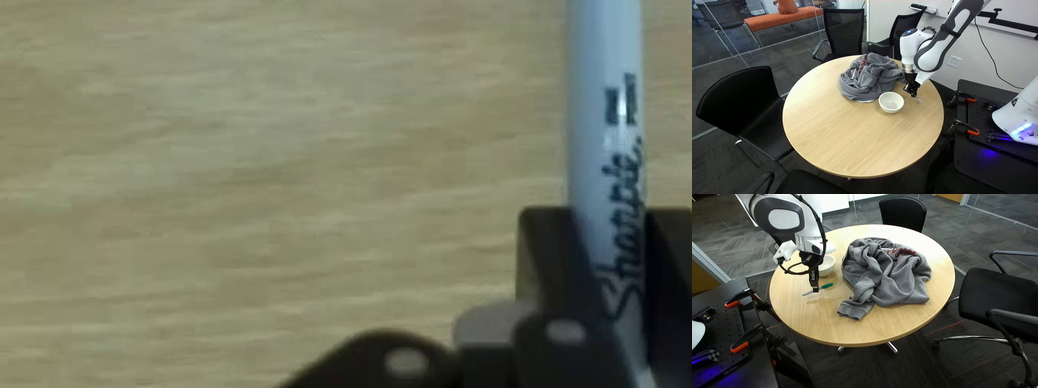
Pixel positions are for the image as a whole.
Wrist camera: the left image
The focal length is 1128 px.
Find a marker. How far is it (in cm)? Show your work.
Position in the image: (602, 36)
Edge pixels: (566, 144), (643, 141)
Size in pixels = sqrt((643 - 566)^2 + (144 - 141)^2) = 77 px
Physical size: about 1.1 cm
Depth = focal length * physical size / size in pixels = 1128 * 1.1 / 77 = 16.1 cm
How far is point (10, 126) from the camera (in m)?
0.212
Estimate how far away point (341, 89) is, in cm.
20.4
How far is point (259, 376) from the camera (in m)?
0.211
